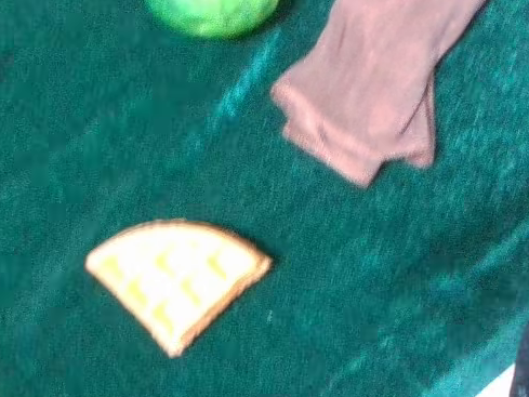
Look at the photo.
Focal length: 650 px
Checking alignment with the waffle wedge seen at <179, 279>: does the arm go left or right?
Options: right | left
left
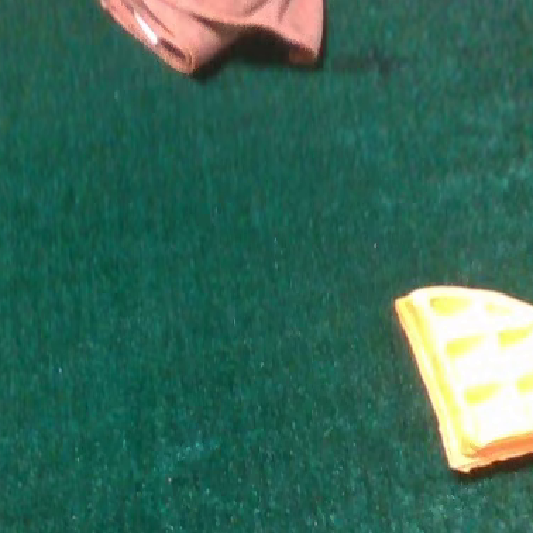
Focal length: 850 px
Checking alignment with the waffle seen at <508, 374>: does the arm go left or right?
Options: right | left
right
